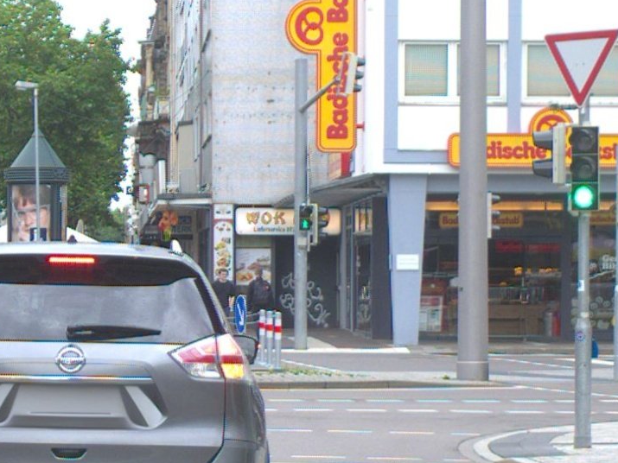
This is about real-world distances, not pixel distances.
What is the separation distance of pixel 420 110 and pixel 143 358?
52784 mm

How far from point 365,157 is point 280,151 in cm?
895

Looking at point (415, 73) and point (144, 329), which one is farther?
point (415, 73)

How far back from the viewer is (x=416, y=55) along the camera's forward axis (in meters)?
65.1

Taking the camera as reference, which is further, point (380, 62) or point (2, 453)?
point (380, 62)

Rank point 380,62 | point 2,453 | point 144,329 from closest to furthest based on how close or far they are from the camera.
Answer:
point 2,453 < point 144,329 < point 380,62

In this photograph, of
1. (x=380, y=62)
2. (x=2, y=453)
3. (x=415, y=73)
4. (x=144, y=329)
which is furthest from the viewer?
(x=415, y=73)

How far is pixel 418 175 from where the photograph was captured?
65.3 metres

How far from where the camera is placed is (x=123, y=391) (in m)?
12.4

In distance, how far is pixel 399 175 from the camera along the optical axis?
65.2 metres

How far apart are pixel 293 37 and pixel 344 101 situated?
12522mm

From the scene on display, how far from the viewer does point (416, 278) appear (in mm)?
65395

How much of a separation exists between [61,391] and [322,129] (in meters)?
52.1

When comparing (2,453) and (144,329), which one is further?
(144,329)

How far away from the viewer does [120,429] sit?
41.1 ft

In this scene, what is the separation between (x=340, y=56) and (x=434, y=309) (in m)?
6.26

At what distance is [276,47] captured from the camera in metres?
79.4

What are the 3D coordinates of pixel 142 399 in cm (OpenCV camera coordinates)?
(-71, 71, 1251)

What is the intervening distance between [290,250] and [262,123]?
3.50 m

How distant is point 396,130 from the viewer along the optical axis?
6547 cm

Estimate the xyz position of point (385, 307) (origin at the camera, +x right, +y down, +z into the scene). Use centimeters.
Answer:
(195, 195, 7616)

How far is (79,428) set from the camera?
41.0ft

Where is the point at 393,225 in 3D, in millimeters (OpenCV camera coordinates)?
(2045, -142, 72191)
